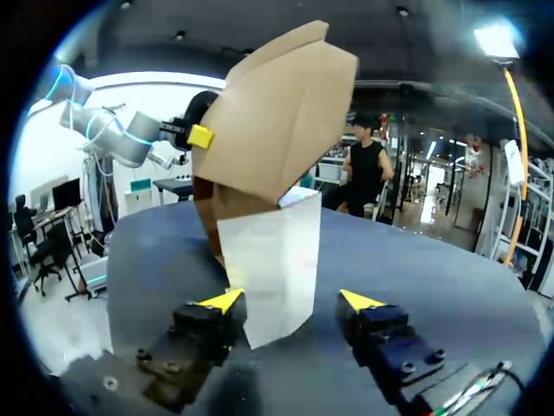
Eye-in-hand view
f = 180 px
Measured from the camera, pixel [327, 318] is 0.187 m away.
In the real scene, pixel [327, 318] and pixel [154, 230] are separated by 0.457 m, point to point.
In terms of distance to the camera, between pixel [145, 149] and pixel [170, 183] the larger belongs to pixel [170, 183].
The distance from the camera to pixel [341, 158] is 2.590 m.
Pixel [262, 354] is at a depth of 0.137 m.
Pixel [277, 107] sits 0.112 m from the camera.
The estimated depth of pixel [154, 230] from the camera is 0.384 m.
